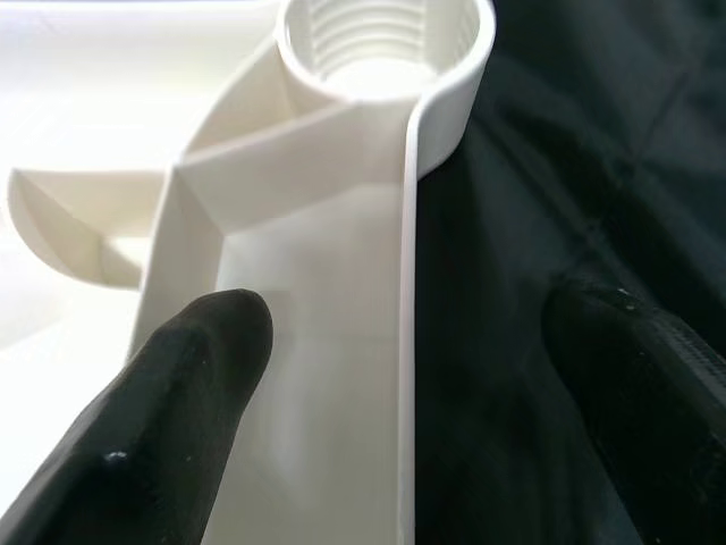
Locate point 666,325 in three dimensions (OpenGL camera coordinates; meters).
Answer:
(0.046, -0.008, -0.070)

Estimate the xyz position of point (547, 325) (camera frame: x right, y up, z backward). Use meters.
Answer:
(0.040, -0.012, -0.100)

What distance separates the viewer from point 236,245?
0.142m

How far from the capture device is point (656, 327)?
69mm

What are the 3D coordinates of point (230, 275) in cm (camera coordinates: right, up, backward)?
(-4.0, -0.2, -13.7)

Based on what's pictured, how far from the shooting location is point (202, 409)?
0.223 feet

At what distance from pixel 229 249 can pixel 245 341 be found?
0.203 feet

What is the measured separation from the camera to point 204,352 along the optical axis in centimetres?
6.9

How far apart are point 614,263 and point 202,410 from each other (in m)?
0.112

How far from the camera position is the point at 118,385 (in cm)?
6.1

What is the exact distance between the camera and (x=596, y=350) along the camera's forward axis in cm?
7.9

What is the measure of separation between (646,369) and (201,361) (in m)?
0.065

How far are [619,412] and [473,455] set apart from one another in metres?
0.042

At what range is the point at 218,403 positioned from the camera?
7.3 cm

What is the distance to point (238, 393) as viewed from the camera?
0.276 ft

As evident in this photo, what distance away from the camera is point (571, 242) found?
12.9 cm

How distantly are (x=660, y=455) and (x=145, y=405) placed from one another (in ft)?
0.226
